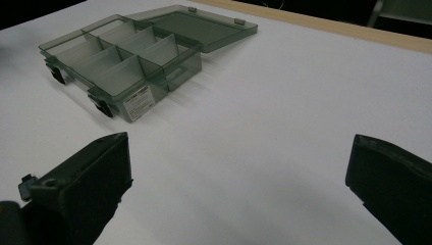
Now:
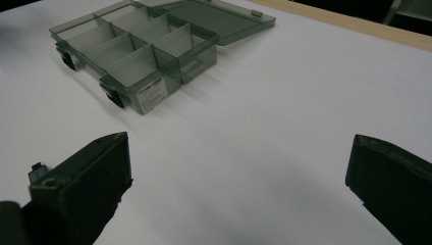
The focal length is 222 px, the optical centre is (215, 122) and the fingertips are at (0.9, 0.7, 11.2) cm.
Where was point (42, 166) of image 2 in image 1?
[32, 178]
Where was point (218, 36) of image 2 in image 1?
[201, 44]
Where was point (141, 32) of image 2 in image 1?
[127, 44]
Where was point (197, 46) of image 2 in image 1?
[181, 54]
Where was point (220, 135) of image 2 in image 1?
[207, 138]
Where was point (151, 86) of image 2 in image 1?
[137, 94]
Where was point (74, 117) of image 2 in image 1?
[64, 129]
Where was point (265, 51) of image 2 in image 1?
[248, 56]
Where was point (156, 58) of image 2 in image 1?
[142, 68]
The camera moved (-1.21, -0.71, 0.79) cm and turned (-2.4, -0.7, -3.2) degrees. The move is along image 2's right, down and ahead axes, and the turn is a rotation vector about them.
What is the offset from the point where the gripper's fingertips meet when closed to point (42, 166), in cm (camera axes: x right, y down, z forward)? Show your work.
Same point in image 1: (32, 178)
Lens distortion: small
With the camera's turn undone = (32, 178) rotated by (2.4, 0.7, 3.2) degrees = (36, 158)
Disparity in y = 158 - 166 = -8 px, too small to triangulate
Depth by eye ≈ 20.4 cm
Right of the camera ≈ -16.1 cm
Down from the camera ≈ 4.1 cm
Offset = (right, down, depth) - fingertips = (-16.1, 4.1, 20.4) - (0.9, 0.7, 11.2) = (-17.0, 3.4, 9.2) cm
Between the fingers? no
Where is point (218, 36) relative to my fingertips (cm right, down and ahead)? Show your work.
Same point in image 1: (201, 44)
Lens distortion: small
With the camera's turn undone = (201, 44) rotated by (2.4, 0.7, 3.2) degrees = (208, 33)
Disparity in x = 208 - 218 = -10 px
Pixels from centre = 208 - 215 = -7 px
Depth = (focal length × move right - pixels from centre × move ahead) / disparity = (222 × (-1.21) - (-7) × 0.79) / (-10) = (-268.62 - (-5.53)) / (-10) = -263.09 / (-10) = 26.3 cm
Right of the camera = (x - centre x) × depth / focal length = (218 - 215) × 26.3 / 222 = 0.4 cm
Down from the camera = (y - centre y) × depth / focal length = (36 - 122) × 26.3 / 222 = -10.2 cm
Offset = (right, down, depth) - fingertips = (0.4, -10.2, 26.3) - (0.9, 0.7, 11.2) = (-0.5, -10.9, 15.1) cm
Between the fingers? no
